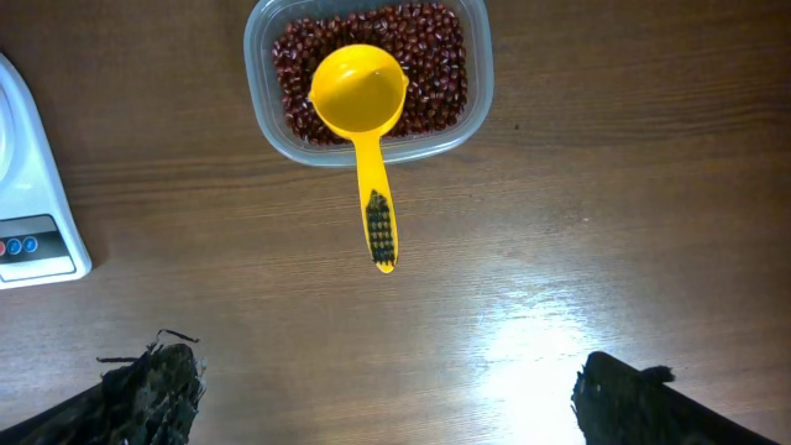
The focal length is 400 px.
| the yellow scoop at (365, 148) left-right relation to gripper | Left. |
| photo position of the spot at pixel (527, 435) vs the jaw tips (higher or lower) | Lower. |
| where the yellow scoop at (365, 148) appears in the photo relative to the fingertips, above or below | Above. |
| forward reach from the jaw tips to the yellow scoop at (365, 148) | 19.0 cm. |
